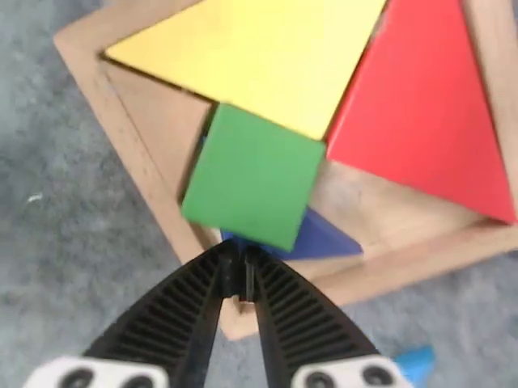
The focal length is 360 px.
For a 2 centimetres opening, is the green square @ (251,185) narrow enough? No.
